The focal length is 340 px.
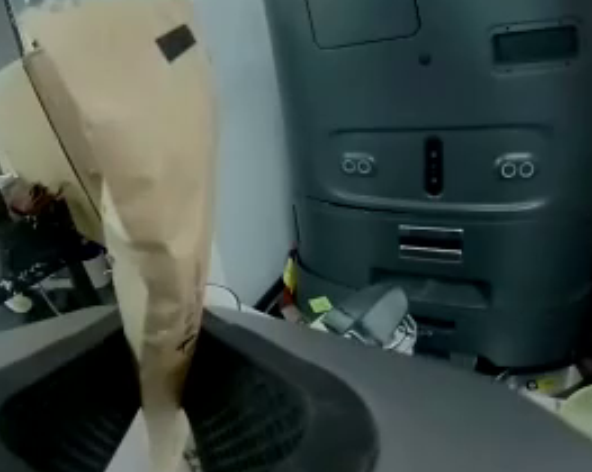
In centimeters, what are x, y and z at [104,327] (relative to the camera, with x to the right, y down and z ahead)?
(-5.0, 2.8, 8.6)

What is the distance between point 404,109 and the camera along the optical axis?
0.490m

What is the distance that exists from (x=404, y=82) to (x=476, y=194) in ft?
0.634

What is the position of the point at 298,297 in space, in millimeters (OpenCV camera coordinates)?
(8, 148, 871)

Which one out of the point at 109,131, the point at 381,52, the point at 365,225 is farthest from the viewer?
the point at 365,225

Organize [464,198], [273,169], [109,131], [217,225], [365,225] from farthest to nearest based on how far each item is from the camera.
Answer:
[273,169]
[217,225]
[365,225]
[464,198]
[109,131]

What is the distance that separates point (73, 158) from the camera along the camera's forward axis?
53.6 centimetres

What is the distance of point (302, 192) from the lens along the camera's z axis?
2.252 ft

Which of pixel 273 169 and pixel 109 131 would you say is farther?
pixel 273 169

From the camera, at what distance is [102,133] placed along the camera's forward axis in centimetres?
5.0

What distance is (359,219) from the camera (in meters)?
0.631

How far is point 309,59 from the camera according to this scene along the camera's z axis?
1.669ft

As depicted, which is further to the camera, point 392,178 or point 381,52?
point 392,178

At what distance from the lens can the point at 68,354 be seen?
0.069 metres

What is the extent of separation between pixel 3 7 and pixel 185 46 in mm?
1482

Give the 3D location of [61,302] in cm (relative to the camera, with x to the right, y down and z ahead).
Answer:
(-78.6, 28.3, 103.5)

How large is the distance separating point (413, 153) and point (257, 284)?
538mm

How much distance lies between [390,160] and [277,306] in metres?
0.557

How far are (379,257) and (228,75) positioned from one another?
47.3 cm

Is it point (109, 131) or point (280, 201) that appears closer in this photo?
point (109, 131)

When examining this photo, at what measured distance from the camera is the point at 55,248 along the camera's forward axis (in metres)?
0.610

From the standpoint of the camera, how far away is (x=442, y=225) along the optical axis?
56.7cm

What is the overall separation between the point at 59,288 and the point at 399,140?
1.185 meters
